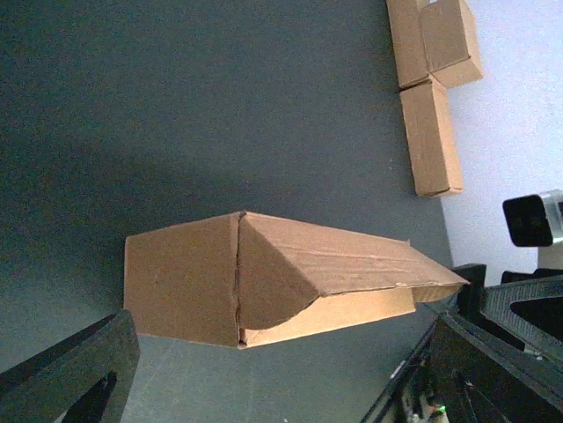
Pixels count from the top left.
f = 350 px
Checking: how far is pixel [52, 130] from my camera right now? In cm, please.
17.2
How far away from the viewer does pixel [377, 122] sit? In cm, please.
49.2
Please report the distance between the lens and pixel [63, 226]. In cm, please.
17.0
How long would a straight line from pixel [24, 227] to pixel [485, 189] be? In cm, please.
73.1
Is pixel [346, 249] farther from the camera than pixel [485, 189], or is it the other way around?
pixel [485, 189]
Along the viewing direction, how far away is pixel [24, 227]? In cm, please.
15.7
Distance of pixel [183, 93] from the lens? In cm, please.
23.8
